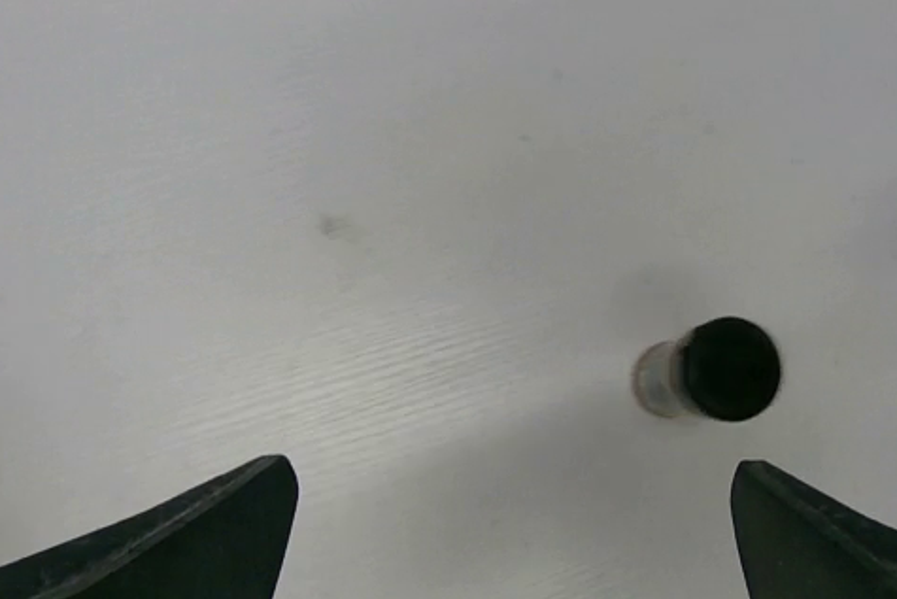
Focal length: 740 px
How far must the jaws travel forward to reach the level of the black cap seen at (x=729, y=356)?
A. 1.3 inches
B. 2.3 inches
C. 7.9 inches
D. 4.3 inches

D

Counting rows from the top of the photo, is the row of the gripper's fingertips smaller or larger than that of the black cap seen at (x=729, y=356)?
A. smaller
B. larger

B

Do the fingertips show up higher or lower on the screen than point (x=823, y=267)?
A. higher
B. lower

B

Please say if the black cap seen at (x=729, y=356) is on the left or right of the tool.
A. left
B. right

B

